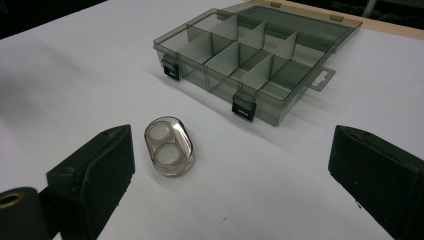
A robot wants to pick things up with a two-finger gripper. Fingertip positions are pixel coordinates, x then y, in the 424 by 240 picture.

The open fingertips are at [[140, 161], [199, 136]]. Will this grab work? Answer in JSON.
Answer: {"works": true}

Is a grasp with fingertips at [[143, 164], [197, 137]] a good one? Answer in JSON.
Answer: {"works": true}

